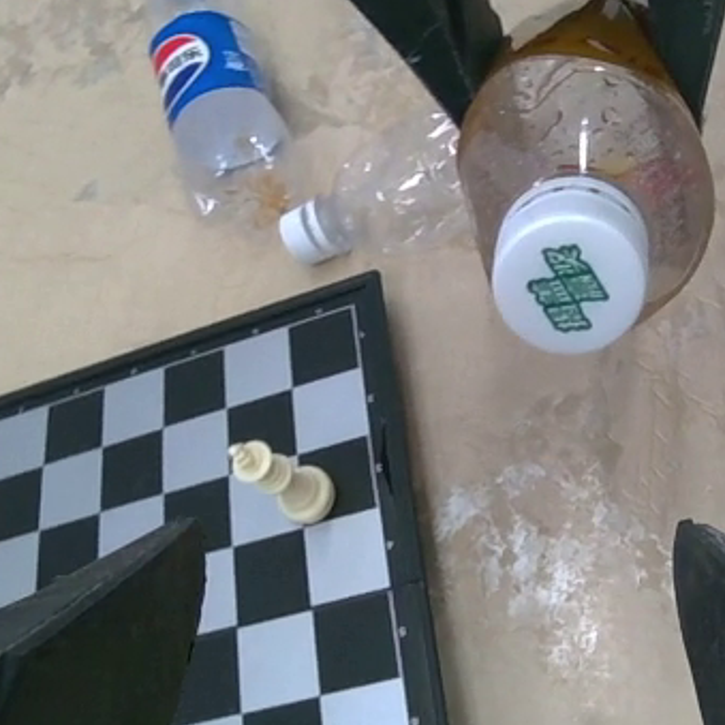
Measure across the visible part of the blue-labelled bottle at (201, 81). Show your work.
True span ≈ 5.6 cm
Opposite edges: (160, 93), (257, 65)
Span in the image = sqrt((257 - 160)^2 + (93 - 65)^2) = 101 px
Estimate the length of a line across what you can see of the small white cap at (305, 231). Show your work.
True span ≈ 3.0 cm
Opposite edges: (291, 211), (326, 260)
Span in the image = sqrt((326 - 291)^2 + (260 - 211)^2) = 60 px
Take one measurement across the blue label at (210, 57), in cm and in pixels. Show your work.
True span ≈ 5.2 cm
Opposite edges: (156, 78), (240, 46)
Span in the image = sqrt((240 - 156)^2 + (78 - 46)^2) = 90 px
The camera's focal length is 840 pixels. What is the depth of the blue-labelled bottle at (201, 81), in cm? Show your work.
Depth = focal length * true span / span in the image = 840 * 5.6 / 101 = 46.6 cm
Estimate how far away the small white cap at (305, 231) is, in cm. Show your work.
Depth = focal length * true span / span in the image = 840 * 3.0 / 60 = 42.0 cm
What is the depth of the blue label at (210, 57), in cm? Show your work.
Depth = focal length * true span / span in the image = 840 * 5.2 / 90 = 48.5 cm
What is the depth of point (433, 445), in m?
0.39
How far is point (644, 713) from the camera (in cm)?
31.8
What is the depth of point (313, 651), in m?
0.34
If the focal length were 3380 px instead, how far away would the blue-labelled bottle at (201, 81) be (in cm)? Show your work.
Depth = focal length * true span / span in the image = 3380 * 5.6 / 101 = 187.4 cm
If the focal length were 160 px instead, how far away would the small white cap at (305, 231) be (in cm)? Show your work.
Depth = focal length * true span / span in the image = 160 * 3.0 / 60 = 8.0 cm
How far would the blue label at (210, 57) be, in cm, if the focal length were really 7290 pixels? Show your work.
Depth = focal length * true span / span in the image = 7290 * 5.2 / 90 = 421.2 cm
